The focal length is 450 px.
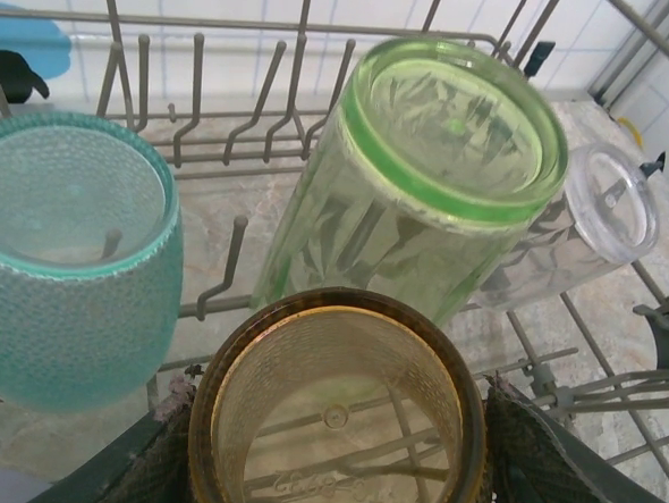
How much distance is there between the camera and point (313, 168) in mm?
130

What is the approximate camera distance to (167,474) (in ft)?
0.247

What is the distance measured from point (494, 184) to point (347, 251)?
0.140ft

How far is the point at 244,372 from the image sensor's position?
85 millimetres

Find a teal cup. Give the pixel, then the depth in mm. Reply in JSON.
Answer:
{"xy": [72, 256], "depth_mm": 111}

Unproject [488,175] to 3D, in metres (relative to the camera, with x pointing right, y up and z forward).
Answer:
(0.037, 0.018, 0.107)

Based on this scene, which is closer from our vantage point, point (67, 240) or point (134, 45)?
point (67, 240)

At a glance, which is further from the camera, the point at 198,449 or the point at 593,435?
the point at 593,435

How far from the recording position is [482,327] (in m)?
0.295

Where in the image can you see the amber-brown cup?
(338,413)

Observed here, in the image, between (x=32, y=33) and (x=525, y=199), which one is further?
(x=32, y=33)

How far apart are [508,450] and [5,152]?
0.137 meters

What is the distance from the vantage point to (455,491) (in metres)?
0.070

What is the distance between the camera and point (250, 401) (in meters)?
0.090

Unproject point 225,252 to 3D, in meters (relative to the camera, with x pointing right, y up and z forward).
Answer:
(-0.070, -0.001, 0.287)

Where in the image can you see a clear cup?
[593, 225]

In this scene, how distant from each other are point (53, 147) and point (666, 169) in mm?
626

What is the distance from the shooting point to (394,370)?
9.7 centimetres

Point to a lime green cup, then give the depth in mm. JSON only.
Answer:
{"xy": [429, 175], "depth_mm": 101}

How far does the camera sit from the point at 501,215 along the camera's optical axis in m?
0.104
